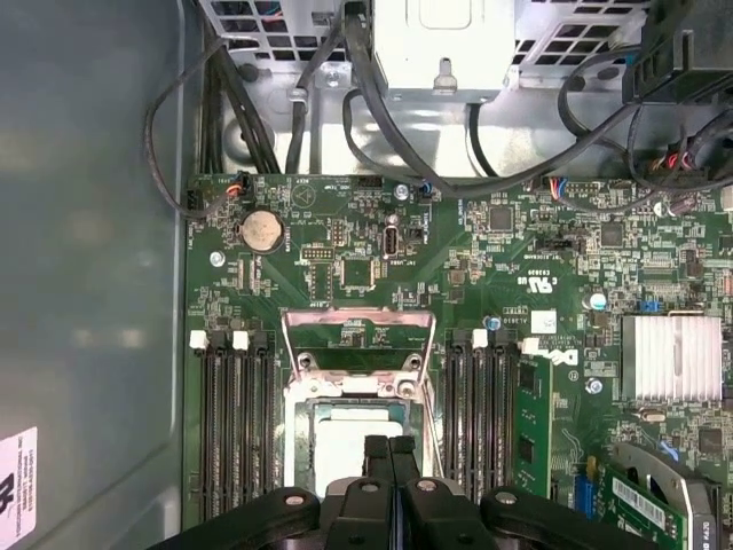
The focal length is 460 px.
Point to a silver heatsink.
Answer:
[670,356]

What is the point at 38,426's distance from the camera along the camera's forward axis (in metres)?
0.13

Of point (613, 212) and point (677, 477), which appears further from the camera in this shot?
point (613, 212)

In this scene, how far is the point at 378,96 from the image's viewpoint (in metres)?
0.17

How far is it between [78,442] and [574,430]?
0.22 m

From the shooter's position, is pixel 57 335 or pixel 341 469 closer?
pixel 57 335

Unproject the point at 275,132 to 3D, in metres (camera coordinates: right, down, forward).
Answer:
(-0.049, -0.082, 0.253)

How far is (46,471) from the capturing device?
13.4 cm

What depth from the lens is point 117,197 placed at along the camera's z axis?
0.17 m

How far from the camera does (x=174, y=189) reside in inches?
8.81

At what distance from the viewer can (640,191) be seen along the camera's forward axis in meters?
0.23

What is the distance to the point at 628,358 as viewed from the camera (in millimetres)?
227

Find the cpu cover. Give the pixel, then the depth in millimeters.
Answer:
[357,317], 228 millimeters

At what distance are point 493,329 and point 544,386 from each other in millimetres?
37

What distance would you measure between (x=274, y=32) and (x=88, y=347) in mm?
162

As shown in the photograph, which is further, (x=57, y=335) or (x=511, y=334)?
(x=511, y=334)

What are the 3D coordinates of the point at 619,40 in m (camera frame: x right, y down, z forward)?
(0.123, -0.115, 0.217)

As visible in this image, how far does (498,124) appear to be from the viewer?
249 millimetres

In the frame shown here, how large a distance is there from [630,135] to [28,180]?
9.95 inches
